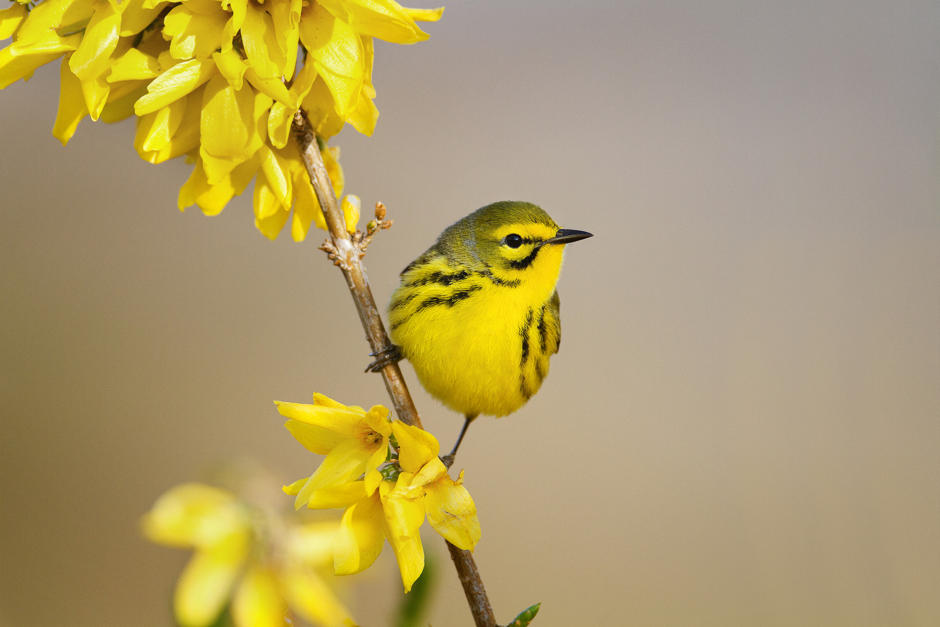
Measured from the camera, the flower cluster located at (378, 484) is 0.20 m away.
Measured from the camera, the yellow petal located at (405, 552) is 0.20 m away.
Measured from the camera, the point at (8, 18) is 0.20 m away.
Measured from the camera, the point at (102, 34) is 0.19 m away.
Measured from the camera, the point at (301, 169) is 0.24 m away.
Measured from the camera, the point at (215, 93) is 0.20 m away.
